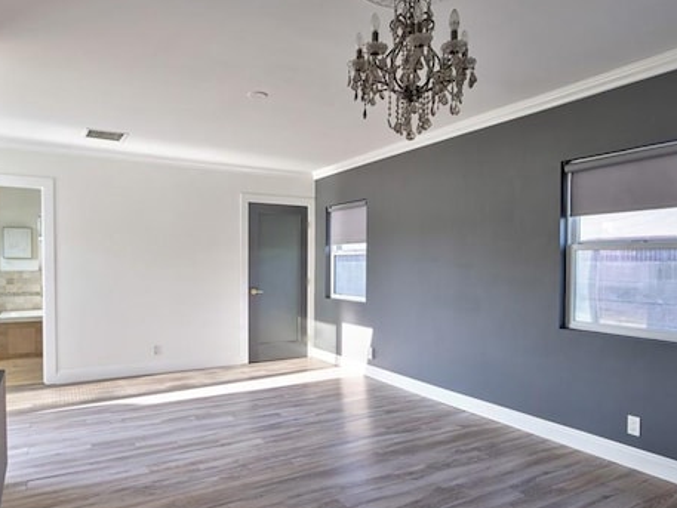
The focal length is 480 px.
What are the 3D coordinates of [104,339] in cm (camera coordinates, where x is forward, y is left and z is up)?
(531, 260, -95)

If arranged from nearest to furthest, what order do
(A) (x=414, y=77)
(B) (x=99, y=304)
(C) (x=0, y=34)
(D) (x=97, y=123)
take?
(A) (x=414, y=77) → (C) (x=0, y=34) → (D) (x=97, y=123) → (B) (x=99, y=304)

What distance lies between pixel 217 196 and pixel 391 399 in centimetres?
325

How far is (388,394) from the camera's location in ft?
15.7

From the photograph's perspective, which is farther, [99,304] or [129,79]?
[99,304]

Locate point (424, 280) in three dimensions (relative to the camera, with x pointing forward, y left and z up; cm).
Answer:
(474, -84, -26)

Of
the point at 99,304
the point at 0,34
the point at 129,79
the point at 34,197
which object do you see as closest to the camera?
the point at 0,34

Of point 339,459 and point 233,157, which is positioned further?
point 233,157

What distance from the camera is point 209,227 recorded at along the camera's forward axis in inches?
234

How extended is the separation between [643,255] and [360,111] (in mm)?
2287

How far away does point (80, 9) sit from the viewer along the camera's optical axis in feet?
7.64

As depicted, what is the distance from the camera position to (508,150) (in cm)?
391

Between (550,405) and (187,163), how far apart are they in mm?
4603

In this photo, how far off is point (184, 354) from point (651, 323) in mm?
4769

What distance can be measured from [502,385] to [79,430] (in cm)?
337

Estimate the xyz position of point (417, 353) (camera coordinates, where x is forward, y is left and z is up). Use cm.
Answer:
(482, -78, -99)

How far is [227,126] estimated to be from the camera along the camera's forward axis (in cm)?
432

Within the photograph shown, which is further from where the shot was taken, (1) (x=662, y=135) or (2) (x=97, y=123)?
(2) (x=97, y=123)

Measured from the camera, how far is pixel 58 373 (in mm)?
5054

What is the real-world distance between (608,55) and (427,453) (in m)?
2.78

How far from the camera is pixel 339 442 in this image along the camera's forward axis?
352 cm

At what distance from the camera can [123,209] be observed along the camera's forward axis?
17.9 feet

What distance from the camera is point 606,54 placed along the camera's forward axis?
2.86 metres
